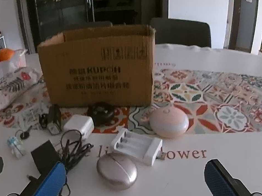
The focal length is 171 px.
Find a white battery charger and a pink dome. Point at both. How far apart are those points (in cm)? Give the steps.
White battery charger: pixel (137, 146), depth ≈ 27.5 cm
Pink dome: pixel (169, 126), depth ≈ 28.3 cm
Difference across the image ≈ 6.3 cm
Depth difference = 28.3 − 27.5 = 0.8 cm
Total distance = √(difference across the image² + depth difference²) = √(6.3² + 0.8²) = 6.4 cm
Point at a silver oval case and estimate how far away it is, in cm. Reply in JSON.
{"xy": [116, 175], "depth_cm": 21.2}
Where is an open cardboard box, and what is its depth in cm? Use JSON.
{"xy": [99, 72], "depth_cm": 31.4}
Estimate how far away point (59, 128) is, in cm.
30.6
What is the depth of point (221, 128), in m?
0.308
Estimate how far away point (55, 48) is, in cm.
28.4
